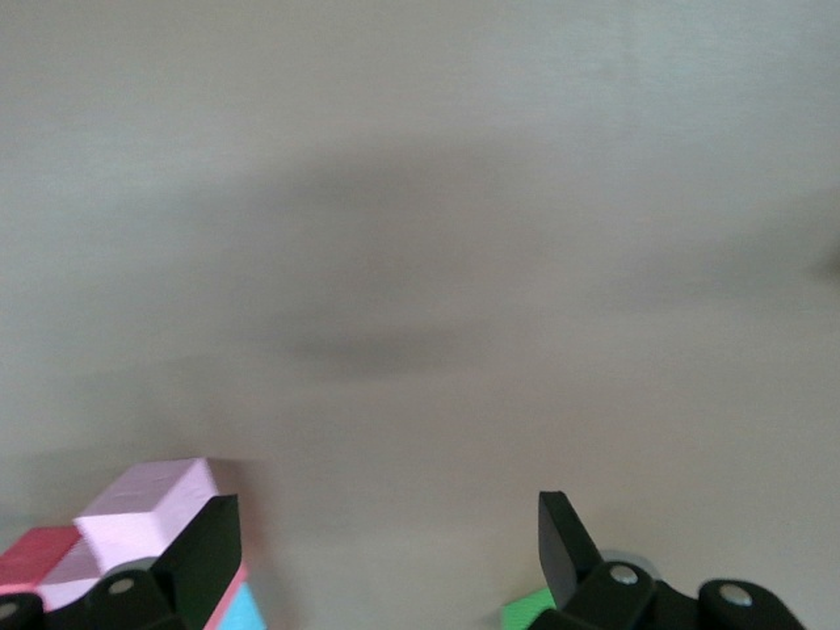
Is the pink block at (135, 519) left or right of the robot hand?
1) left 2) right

1) left

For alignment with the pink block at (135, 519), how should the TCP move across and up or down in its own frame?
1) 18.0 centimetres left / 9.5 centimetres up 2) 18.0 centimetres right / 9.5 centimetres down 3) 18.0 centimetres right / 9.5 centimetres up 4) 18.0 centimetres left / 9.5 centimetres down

4) 18.0 centimetres left / 9.5 centimetres down

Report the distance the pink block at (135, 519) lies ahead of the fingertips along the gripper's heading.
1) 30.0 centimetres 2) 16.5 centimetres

2) 16.5 centimetres

